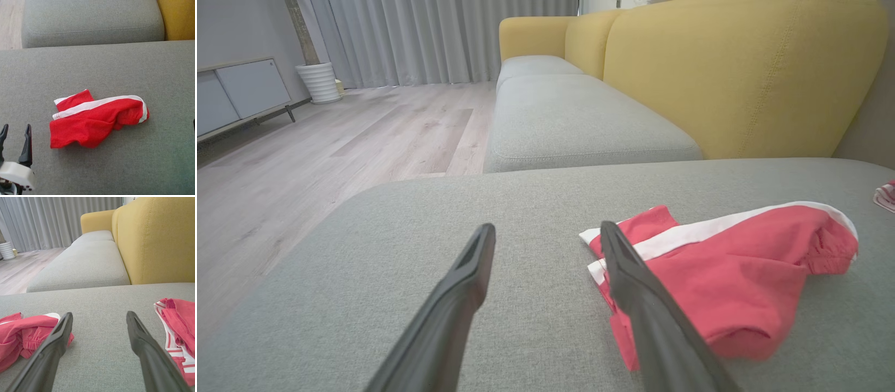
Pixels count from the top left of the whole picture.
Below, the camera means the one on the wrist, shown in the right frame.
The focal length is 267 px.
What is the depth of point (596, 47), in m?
1.559
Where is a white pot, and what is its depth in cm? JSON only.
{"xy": [319, 80], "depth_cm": 259.9}
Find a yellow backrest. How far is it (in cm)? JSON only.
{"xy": [742, 76], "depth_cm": 58.7}
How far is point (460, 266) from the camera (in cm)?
8.3
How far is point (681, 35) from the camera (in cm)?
80.0
